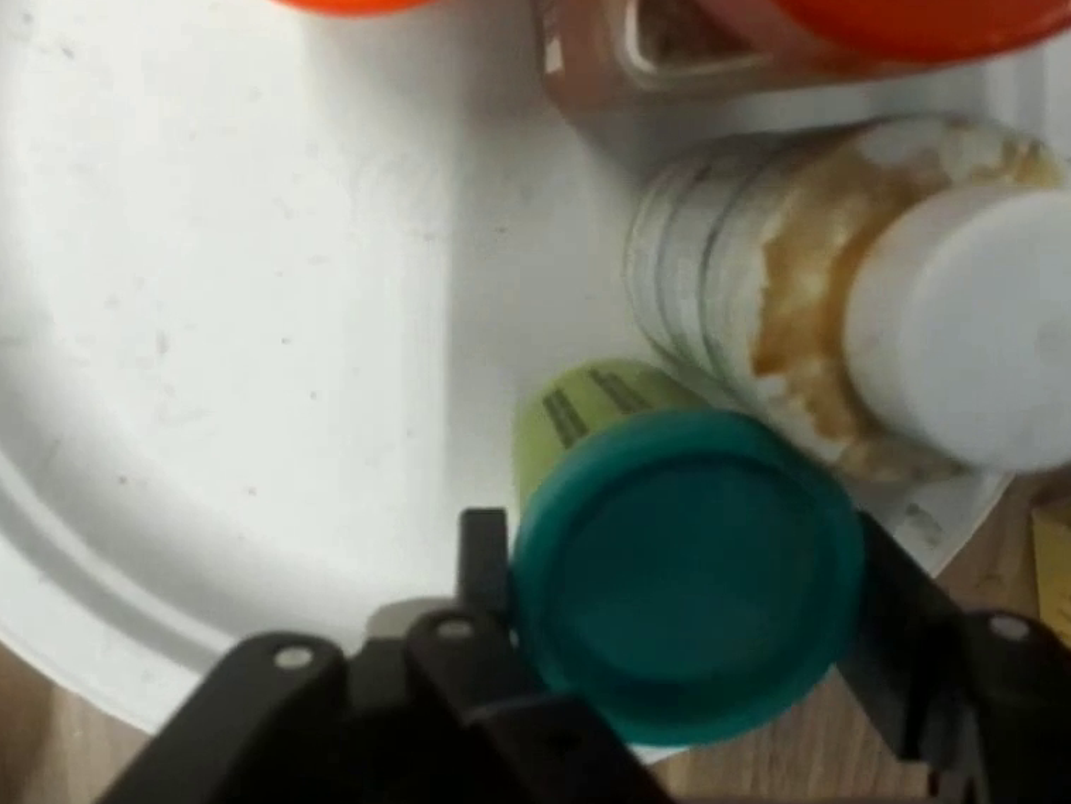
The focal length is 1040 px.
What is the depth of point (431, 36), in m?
0.174
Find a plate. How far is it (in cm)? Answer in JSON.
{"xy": [182, 235], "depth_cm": 18.1}
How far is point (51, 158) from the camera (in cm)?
17.6
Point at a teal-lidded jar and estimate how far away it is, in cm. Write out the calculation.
Pixel: (691, 539)
Endpoints: (515, 551), (862, 555)
Span in pixels = √((862 - 515)² + (555 - 551)²) = 347 px
Physical span ≈ 4.8 cm
Distance from the camera = focal length · physical span / span in pixels = 1040 · 4.8 / 347 = 14.4 cm
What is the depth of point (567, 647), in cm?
15.1
